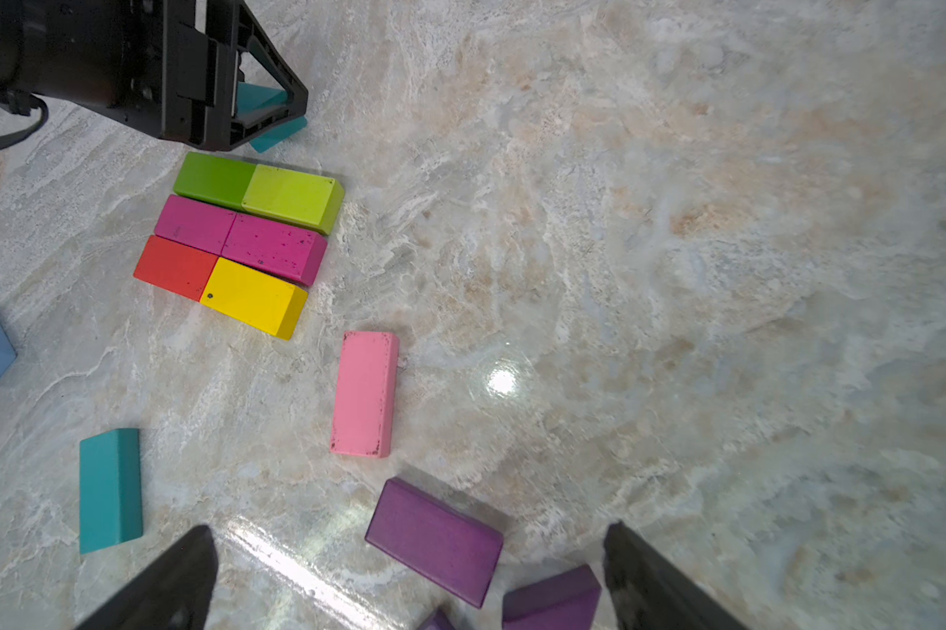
Vertically, in the gripper's view, how far is the six-block slab seen at (242, 243) from the jaws' center line, in centimeters? 1.8 cm up.
What distance separates the six-block slab seen at (242, 243) from the camera, in centimeters? 24.7 cm.
Tell me whether the six-block slab seen at (242, 243) sits left of the fingers. Write 1 for yes and 0 for no. 1
